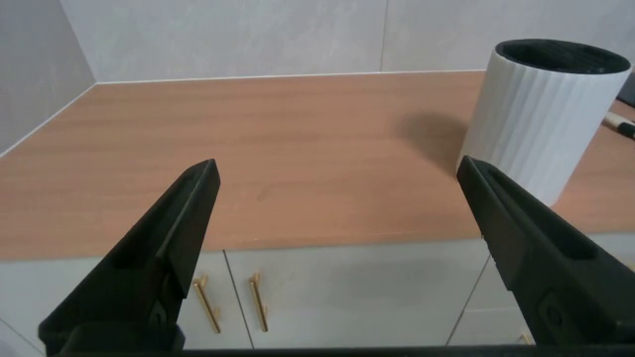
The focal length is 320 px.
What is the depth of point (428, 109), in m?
0.73
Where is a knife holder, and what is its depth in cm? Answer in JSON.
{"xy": [541, 113], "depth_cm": 37.5}
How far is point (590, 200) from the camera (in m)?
0.47
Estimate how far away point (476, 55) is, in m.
0.89
